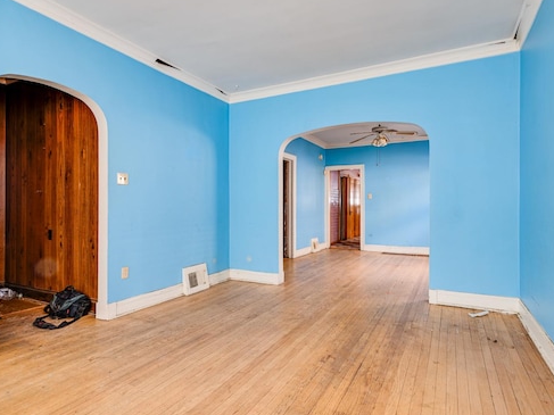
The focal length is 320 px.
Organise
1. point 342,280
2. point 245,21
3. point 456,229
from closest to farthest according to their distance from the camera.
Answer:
point 245,21 < point 456,229 < point 342,280

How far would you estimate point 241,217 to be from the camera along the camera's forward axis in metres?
5.06

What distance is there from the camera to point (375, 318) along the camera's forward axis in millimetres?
3244

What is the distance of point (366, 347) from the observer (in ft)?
8.52

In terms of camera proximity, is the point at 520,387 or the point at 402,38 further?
the point at 402,38

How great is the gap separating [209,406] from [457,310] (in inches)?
112

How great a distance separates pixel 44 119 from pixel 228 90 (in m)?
2.35

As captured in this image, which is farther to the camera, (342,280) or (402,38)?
(342,280)

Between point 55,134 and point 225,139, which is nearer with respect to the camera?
point 55,134

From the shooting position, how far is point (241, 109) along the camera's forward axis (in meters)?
5.08

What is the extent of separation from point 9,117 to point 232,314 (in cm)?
393

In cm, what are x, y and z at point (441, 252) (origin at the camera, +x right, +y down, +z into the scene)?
(196, 54, 365)

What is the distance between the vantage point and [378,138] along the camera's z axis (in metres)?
6.35

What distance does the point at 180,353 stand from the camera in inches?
102

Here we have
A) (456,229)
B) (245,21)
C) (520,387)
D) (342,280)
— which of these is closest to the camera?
(520,387)

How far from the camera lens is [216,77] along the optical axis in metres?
4.43

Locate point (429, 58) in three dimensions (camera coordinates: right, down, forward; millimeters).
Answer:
(1812, -1764, 3680)

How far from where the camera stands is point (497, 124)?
3.38 metres

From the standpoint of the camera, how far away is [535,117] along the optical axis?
2.74 meters

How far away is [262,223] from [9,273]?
338cm

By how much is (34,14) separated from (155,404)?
3228 millimetres

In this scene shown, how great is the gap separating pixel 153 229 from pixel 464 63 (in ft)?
13.4

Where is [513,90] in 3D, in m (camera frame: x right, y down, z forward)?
(2.56, -1.27, 3.30)
